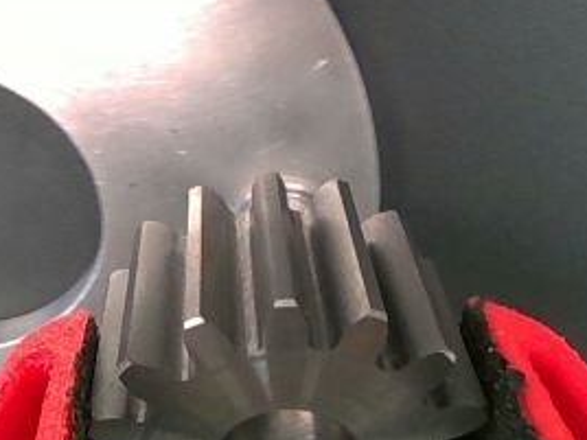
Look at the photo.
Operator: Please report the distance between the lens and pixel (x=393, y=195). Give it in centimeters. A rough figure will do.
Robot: 14 cm
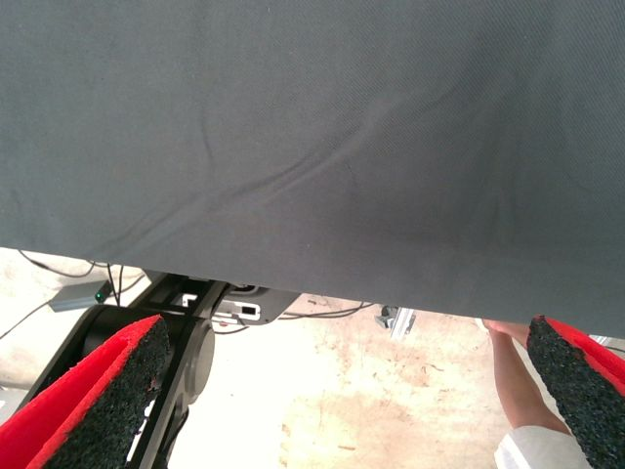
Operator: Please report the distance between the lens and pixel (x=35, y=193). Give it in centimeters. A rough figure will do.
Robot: 22 cm
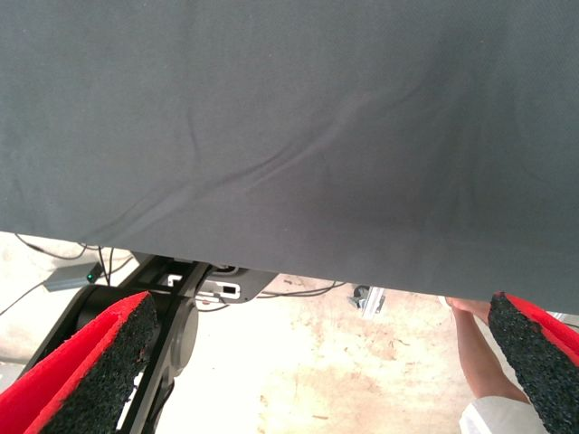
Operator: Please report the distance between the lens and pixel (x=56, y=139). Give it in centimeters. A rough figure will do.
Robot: 21 cm
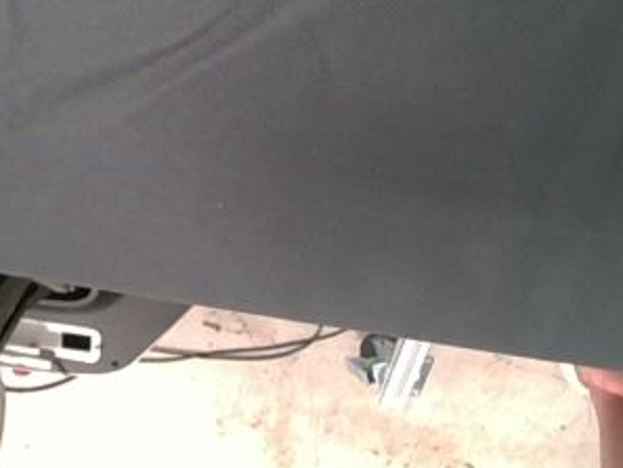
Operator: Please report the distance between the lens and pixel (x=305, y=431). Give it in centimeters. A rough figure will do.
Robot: 115 cm
